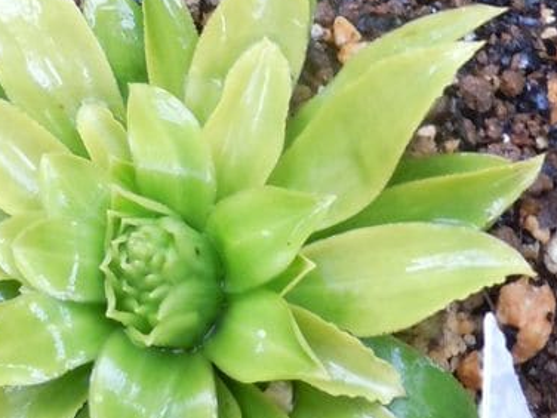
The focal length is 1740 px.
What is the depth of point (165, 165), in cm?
26.7
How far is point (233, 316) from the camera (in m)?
0.263
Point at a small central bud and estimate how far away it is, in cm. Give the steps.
Position in the image: (160, 279)
Edges: (128, 214), (193, 347)
Size in pixels = sqrt((193 - 128)^2 + (347 - 214)^2) = 148 px
True size ≈ 2.2 cm
Distance from the camera = focal length * true size / size in pixels = 1740 * 2.2 / 148 = 25.9 cm
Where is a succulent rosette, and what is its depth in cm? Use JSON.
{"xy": [154, 325], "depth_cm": 25.8}
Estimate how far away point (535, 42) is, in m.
0.322
